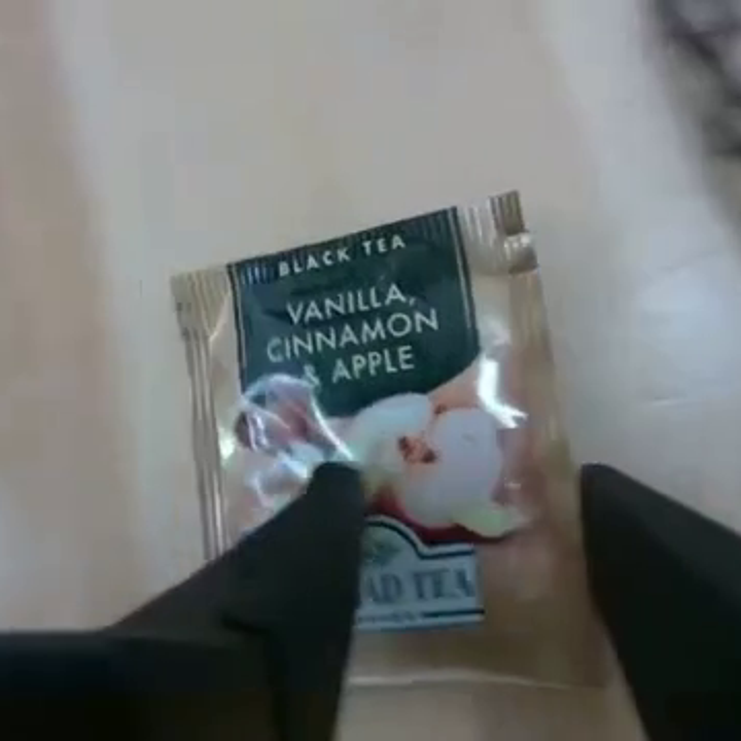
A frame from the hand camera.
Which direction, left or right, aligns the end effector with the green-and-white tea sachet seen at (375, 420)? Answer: left
